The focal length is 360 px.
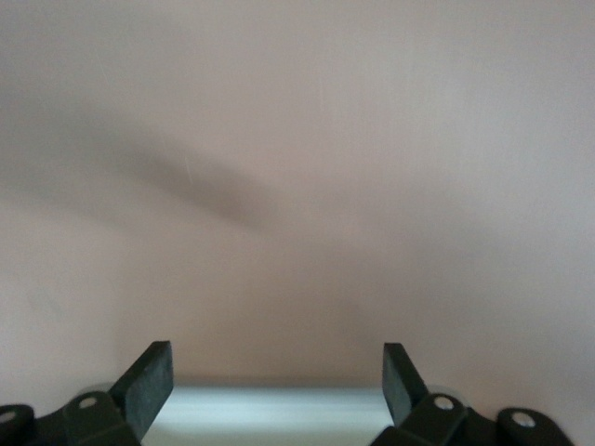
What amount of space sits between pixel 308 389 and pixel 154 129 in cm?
28.0

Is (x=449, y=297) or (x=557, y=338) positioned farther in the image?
(x=557, y=338)

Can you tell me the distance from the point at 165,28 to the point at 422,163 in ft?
0.662

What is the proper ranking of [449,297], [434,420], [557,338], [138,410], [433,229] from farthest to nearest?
[557,338] → [449,297] → [433,229] → [138,410] → [434,420]

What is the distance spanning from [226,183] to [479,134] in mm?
194

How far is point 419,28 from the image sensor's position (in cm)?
23.9

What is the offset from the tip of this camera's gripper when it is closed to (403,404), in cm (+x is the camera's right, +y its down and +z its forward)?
(4.5, -0.3, -4.4)

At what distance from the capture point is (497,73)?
0.833 ft

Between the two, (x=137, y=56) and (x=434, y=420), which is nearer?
(x=434, y=420)

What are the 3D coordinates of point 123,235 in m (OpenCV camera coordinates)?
(-0.140, 0.007, 0.283)

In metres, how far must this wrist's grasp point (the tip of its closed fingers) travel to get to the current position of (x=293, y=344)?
0.179

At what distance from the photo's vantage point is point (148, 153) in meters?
0.259

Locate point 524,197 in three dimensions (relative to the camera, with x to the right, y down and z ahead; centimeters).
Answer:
(18.4, -2.4, 29.4)

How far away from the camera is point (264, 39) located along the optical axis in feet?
0.773

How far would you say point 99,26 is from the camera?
0.742 ft

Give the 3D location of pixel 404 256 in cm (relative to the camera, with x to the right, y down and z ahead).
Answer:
(8.9, 2.6, 30.8)

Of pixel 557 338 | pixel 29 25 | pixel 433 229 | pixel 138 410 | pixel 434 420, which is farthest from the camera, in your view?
pixel 557 338

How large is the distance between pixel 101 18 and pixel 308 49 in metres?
0.132

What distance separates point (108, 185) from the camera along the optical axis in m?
0.266

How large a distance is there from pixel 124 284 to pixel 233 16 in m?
0.223

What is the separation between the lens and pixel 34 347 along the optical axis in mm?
318

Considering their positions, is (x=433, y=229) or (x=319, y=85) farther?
(x=433, y=229)

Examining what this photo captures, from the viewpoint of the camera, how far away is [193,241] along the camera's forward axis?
0.289m

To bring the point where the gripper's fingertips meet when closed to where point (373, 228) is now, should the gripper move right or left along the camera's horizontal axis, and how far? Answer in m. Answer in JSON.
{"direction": "right", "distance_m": 0.070}

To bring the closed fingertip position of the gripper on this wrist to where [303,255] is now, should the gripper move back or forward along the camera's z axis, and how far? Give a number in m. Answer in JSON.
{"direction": "forward", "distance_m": 0.137}

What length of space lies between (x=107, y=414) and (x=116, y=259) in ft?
0.698

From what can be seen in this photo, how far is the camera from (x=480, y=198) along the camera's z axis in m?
0.291
